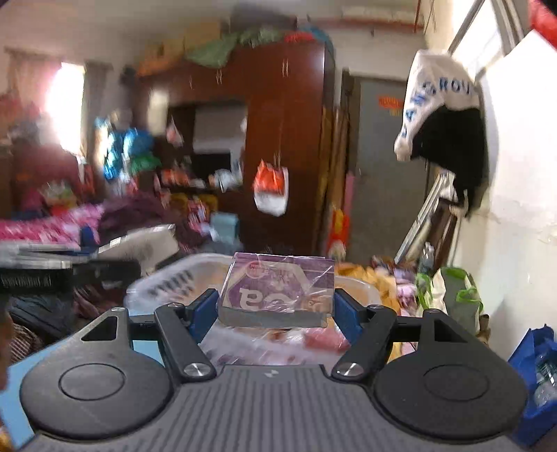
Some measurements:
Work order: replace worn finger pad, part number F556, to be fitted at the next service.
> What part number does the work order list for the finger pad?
F556
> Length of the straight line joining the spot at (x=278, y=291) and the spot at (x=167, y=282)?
around 0.25 metres
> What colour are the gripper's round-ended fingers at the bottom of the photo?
Black
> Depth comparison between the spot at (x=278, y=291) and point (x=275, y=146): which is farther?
point (x=275, y=146)
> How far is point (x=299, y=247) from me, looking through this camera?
around 2.52 metres
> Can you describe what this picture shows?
A robot gripper is in front of a clear plastic container with orange edges, in a cluttered room with a white display case, hanging bags and blurry goods behind it.
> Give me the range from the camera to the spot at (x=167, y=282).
around 0.33 metres
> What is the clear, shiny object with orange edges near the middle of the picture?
A clear plastic container
